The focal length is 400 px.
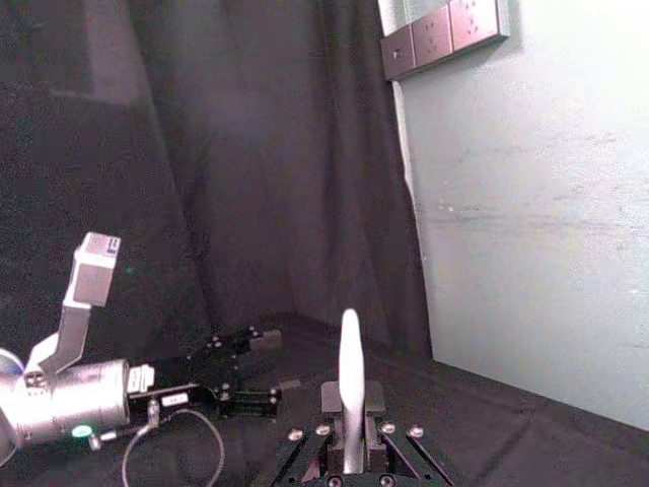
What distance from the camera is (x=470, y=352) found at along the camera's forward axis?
0.897 meters

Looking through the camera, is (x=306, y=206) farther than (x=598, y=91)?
Yes

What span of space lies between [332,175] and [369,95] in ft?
0.631

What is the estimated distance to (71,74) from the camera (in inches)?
26.57

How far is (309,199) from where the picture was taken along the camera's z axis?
89.2 cm

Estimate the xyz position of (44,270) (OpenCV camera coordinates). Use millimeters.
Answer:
(-487, 45, 689)

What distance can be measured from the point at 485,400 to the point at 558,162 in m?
0.435

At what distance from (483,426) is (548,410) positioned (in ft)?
0.240

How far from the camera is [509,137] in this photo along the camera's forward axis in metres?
0.725

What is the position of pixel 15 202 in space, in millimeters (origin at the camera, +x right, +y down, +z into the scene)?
(-513, -70, 659)

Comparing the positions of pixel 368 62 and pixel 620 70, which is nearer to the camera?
pixel 620 70

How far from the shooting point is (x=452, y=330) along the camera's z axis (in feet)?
3.029

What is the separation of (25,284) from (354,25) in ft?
2.668

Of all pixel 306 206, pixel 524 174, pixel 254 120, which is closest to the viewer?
pixel 524 174

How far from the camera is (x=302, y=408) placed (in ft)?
1.666

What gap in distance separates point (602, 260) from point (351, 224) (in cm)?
48.4

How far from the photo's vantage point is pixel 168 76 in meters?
0.747

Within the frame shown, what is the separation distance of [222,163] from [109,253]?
21.90 inches

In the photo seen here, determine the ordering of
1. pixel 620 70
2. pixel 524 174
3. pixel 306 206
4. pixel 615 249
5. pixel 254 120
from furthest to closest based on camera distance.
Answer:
pixel 306 206
pixel 254 120
pixel 524 174
pixel 615 249
pixel 620 70

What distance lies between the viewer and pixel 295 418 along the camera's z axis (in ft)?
1.599

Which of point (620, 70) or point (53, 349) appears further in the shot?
point (620, 70)

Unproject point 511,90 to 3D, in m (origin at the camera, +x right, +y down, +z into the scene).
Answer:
(0.333, -0.273, 0.704)

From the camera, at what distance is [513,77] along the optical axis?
27.37 inches
